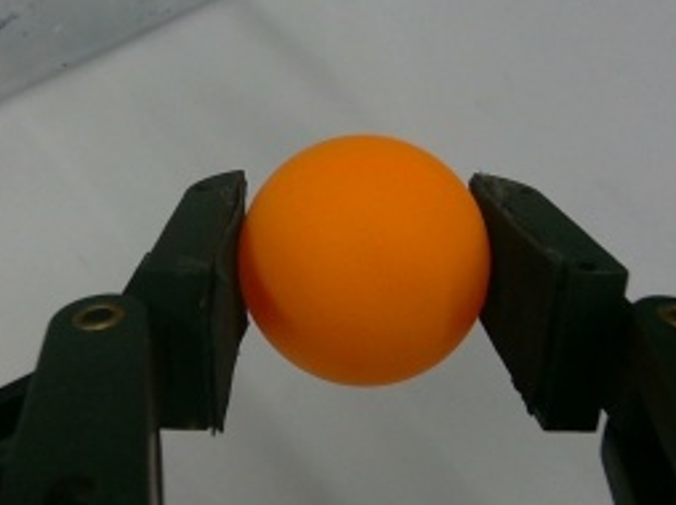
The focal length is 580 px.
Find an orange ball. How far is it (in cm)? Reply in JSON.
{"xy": [363, 256], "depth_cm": 7.1}
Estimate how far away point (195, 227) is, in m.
0.080
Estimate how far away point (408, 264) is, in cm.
7.1
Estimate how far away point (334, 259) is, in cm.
7.2
